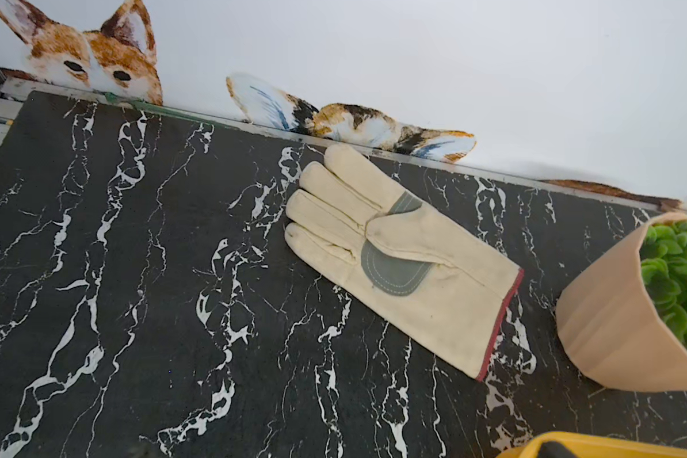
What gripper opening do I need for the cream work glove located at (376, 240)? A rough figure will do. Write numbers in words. Twelve centimetres.
